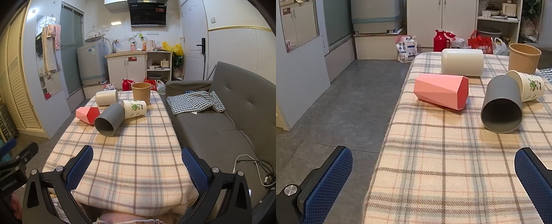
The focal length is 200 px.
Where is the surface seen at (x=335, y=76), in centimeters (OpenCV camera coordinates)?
(-72.9, -30.9, 169.8)

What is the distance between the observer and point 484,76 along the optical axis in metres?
0.49

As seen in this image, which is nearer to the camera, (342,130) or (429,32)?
(342,130)

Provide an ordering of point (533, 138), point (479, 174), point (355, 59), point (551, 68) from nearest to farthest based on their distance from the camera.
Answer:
point (479, 174), point (533, 138), point (551, 68), point (355, 59)

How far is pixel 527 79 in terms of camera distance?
1.119ft

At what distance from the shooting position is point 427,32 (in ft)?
6.12

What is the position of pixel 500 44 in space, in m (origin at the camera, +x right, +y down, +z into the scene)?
(0.869, -0.673, 1.759)

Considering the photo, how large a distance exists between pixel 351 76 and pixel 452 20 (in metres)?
1.11

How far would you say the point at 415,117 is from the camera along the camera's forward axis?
0.36 metres

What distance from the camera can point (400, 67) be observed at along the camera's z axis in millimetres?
1816

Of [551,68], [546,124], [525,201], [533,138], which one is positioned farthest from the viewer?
[551,68]

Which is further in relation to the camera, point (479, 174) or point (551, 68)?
point (551, 68)

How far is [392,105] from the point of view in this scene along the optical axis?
4.288ft

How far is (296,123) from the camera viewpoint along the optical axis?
1.16m

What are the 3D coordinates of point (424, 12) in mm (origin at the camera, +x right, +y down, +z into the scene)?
(94, -975, 1755)

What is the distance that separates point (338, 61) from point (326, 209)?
1839 mm

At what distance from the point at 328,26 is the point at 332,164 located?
174.0cm

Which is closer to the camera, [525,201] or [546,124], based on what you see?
[525,201]

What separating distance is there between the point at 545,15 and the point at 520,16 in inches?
12.98

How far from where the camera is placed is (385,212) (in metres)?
0.21

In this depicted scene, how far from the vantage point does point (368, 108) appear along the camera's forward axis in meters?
1.28

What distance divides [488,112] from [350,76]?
5.180ft

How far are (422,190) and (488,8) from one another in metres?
2.14
